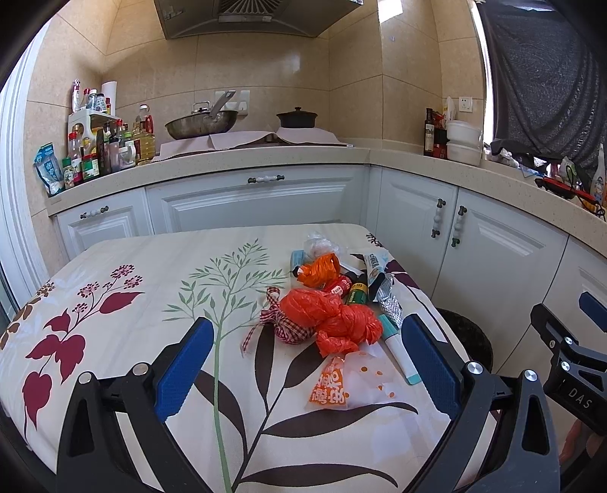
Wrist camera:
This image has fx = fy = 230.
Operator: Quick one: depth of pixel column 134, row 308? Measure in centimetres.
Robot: That's 25.6 centimetres.
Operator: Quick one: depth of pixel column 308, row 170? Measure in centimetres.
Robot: That's 75.0 centimetres.
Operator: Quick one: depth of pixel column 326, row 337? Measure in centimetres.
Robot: That's 19.5 centimetres.
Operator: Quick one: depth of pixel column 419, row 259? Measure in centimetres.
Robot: That's 70.8 centimetres.
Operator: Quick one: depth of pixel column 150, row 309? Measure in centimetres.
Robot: That's 25.7 centimetres.
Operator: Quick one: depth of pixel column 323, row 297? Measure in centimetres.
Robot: That's 20.2 centimetres.
